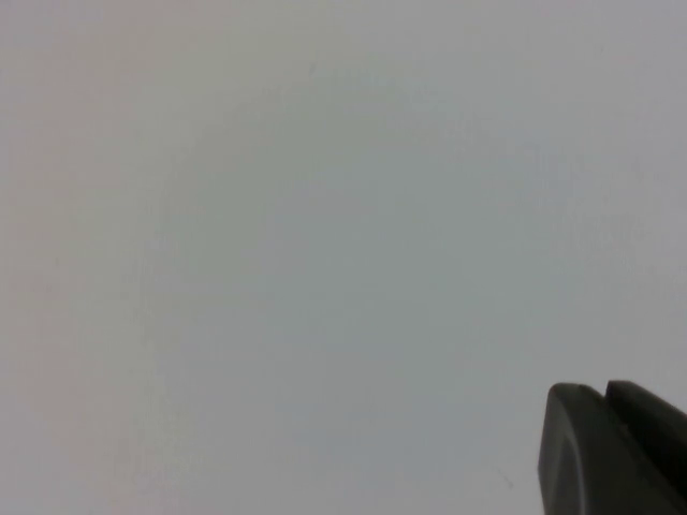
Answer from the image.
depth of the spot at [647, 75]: 38 centimetres
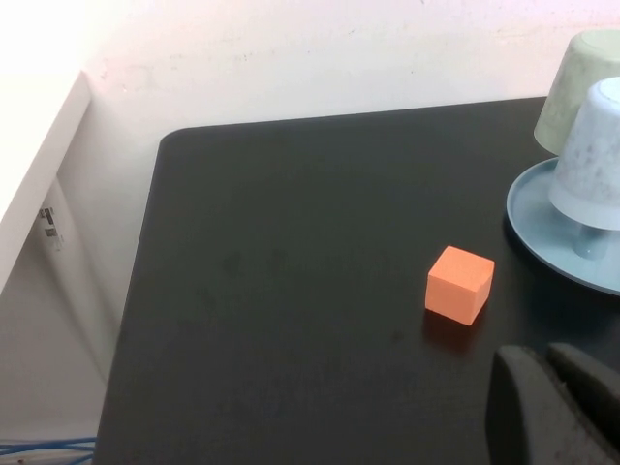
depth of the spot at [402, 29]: 57 centimetres
